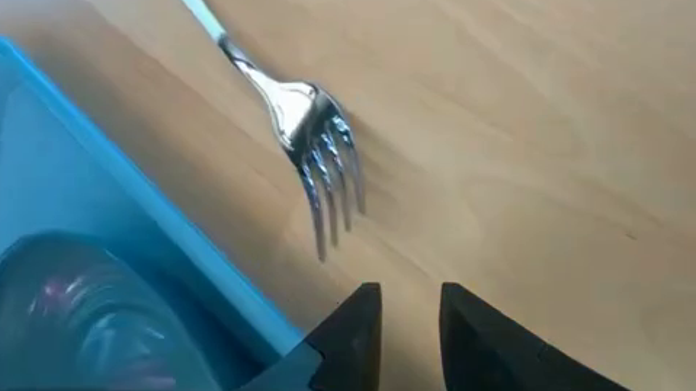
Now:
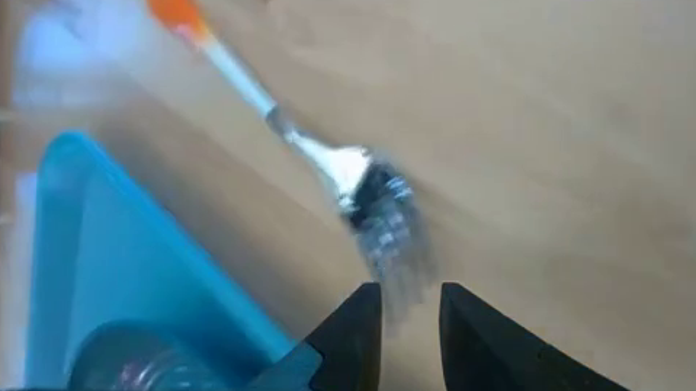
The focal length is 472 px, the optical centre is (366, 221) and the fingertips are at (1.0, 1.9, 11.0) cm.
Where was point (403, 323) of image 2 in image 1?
[332, 248]
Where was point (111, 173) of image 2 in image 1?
[39, 84]
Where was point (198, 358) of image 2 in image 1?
[131, 274]
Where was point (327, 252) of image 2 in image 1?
[265, 174]
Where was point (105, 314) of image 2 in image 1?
[27, 226]
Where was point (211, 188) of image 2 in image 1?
[151, 108]
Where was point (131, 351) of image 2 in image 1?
[58, 264]
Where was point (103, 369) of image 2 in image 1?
[23, 282]
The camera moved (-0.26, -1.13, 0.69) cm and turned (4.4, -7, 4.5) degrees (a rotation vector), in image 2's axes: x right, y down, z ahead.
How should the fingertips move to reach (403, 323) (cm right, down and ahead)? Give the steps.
Same point in image 1: (332, 248)
Lens distortion: small
Without the rotation = (332, 248) rotated by (-4.4, 7, -4.5) degrees = (393, 285)
Parallax in y = 285 - 323 = -38 px
Pixels from centre = 285 - 221 = 64 px
Depth = (focal length * move down - pixels from centre * move ahead) / parallax = (472 * (-1.13) - 64 * 0.69) / (-38) = (-533.36 - 44.16) / (-38) = -577.52 / (-38) = 15.2 cm
Right of the camera = (x - centre x) * depth / focal length = (403 - 366) * 15.2 / 472 = 1.2 cm
Down from the camera = (y - centre y) * depth / focal length = (323 - 221) * 15.2 / 472 = 3.3 cm
Offset = (right, down, depth) - fingertips = (1.2, 3.3, 15.2) - (1.0, 1.9, 11.0) = (0.2, 1.4, 4.2) cm
Between the fingers? no
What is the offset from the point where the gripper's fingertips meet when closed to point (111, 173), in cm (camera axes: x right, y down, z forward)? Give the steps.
Same point in image 1: (39, 84)
Lens distortion: small
Without the rotation = (39, 84) rotated by (-4.4, 7, -4.5) degrees = (115, 152)
Parallax in y = 152 - 173 = -21 px
Pixels from centre = 152 - 221 = -69 px
Depth = (focal length * move down - pixels from centre * move ahead) / parallax = (472 * (-1.13) - (-69) * 0.69) / (-21) = (-533.36 - (-47.61)) / (-21) = -485.75 / (-21) = 23.1 cm
Right of the camera = (x - centre x) * depth / focal length = (111 - 366) * 23.1 / 472 = -12.5 cm
Down from the camera = (y - centre y) * depth / focal length = (173 - 221) * 23.1 / 472 = -2.3 cm
Offset = (right, down, depth) - fingertips = (-12.5, -2.3, 23.1) - (1.0, 1.9, 11.0) = (-13.5, -4.2, 12.1) cm
Between the fingers? no
